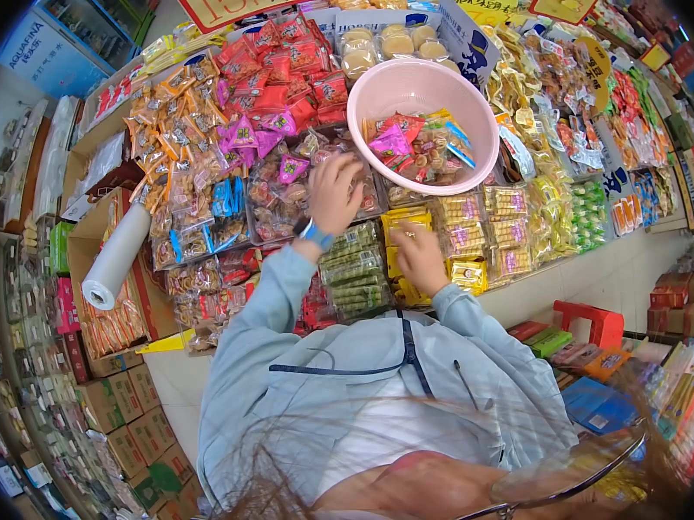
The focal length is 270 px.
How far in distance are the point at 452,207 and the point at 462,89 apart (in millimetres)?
280

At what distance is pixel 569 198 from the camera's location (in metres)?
0.536

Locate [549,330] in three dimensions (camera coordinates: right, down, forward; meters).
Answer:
(1.186, 0.404, 1.196)

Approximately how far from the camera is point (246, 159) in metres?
0.556

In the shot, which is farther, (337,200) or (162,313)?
(162,313)

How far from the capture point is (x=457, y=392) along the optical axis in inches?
8.92

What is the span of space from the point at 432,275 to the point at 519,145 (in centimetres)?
44.1

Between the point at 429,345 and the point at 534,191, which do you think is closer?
the point at 429,345

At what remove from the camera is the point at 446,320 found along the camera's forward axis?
45.4 centimetres

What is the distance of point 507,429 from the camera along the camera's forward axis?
177mm

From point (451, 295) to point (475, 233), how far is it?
166mm

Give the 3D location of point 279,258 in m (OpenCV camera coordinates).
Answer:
(-0.107, -0.002, 0.418)

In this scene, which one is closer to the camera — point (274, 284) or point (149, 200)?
point (274, 284)

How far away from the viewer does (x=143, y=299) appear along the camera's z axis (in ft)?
1.828

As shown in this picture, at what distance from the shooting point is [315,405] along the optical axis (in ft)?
0.706

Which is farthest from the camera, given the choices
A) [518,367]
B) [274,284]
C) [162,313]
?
[162,313]

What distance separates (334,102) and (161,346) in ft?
3.361

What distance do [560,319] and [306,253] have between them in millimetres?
1810

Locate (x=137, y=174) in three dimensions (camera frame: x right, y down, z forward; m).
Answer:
(-0.651, -0.270, 0.613)

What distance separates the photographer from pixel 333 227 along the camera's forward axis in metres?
0.426

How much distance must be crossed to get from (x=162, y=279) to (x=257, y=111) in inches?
21.38

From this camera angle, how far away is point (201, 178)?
0.503 metres

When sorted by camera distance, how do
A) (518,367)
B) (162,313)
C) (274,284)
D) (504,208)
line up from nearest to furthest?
1. (518,367)
2. (274,284)
3. (504,208)
4. (162,313)
